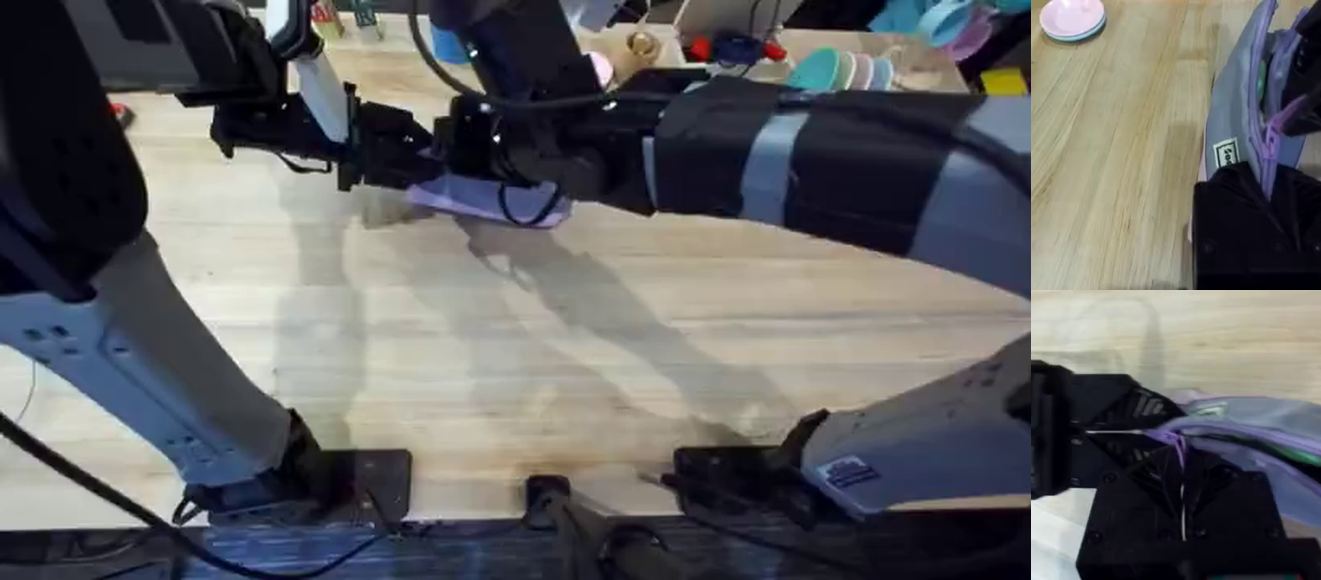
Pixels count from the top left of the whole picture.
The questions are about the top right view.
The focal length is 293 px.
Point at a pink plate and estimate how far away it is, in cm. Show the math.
Location: (1073, 19)
Edges: (1040, 18), (1102, 18)
Size in the image = 1102 - 1040 = 62 px
Actual size ≈ 7.6 cm
Depth = focal length * actual size / size in the image = 293 * 7.6 / 62 = 35.9 cm
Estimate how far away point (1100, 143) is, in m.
0.292
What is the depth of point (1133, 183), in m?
0.270
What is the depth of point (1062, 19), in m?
0.371
